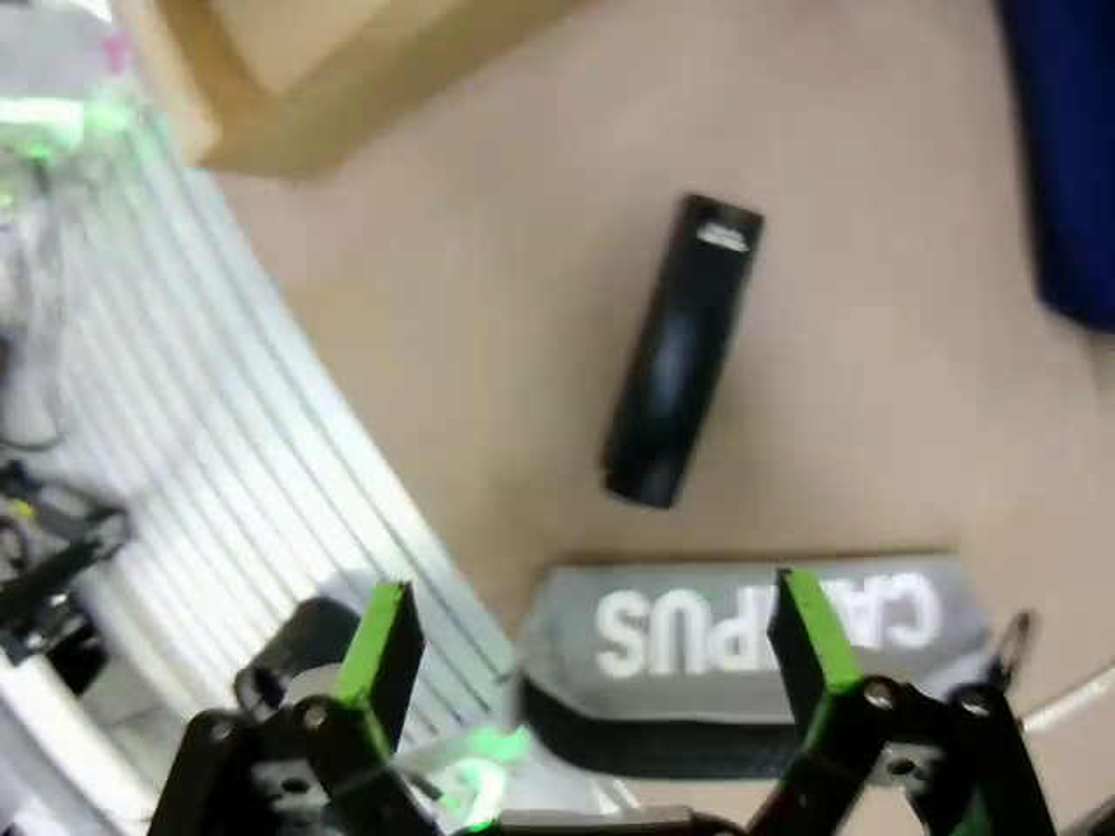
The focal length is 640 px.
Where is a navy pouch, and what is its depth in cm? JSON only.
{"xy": [1067, 157], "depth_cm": 18.2}
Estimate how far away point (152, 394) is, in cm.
44.9
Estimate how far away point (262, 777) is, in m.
0.090
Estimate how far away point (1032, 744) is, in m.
0.290
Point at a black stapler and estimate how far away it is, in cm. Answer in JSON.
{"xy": [683, 349], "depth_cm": 21.0}
